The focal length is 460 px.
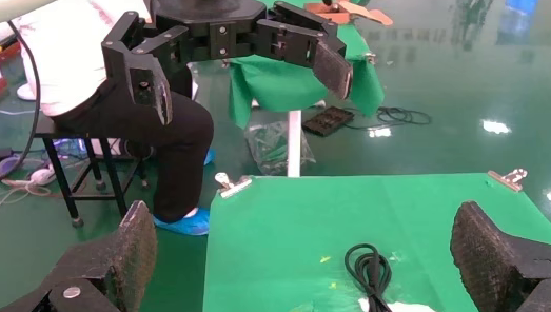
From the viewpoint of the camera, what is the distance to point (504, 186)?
0.896 m

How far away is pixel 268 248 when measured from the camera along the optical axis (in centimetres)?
74.2

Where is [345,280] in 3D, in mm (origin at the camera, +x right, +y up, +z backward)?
(104, -187, -677)

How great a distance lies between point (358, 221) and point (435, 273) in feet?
0.520

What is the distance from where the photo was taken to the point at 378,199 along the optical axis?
85.3 cm

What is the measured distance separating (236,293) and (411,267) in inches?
10.73

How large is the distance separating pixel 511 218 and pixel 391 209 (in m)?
0.211

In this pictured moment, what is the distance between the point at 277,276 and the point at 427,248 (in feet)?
0.826

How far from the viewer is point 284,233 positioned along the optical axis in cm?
77.2

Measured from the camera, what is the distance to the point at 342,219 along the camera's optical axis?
2.628ft

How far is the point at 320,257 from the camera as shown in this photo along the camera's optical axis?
0.722 metres

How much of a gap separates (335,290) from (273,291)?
0.091 meters

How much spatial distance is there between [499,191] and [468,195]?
70mm

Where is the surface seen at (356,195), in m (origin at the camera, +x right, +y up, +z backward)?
(0.152, -0.075, -0.862)

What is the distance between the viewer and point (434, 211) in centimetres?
82.1

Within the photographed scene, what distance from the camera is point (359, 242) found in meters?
0.750

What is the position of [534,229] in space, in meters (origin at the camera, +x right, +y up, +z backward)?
(0.447, -0.127, -0.785)

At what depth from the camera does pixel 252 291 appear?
0.661 m
